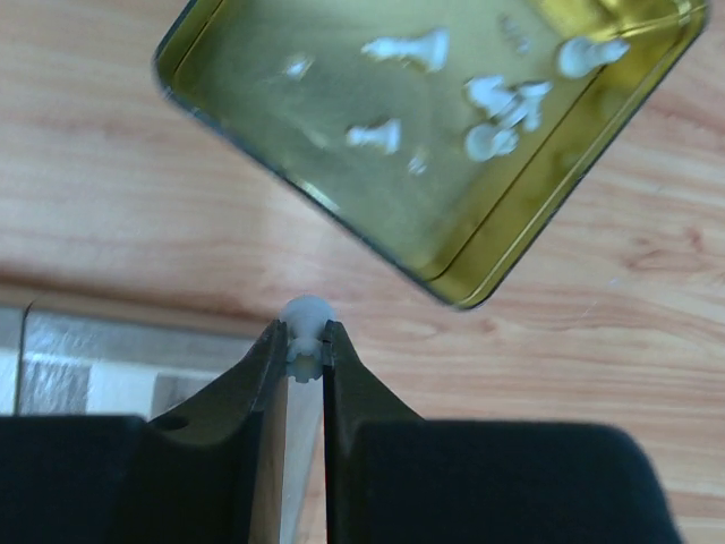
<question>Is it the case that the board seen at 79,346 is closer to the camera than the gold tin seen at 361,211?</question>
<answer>Yep</answer>
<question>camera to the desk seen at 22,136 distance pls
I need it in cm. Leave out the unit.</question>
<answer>21.0</answer>
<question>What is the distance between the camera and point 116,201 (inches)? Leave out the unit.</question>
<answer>8.9</answer>
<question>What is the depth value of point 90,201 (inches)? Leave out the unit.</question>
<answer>8.8</answer>
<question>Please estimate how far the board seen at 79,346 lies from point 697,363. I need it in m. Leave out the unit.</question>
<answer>0.372</answer>
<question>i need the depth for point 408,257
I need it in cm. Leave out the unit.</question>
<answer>26.7</answer>
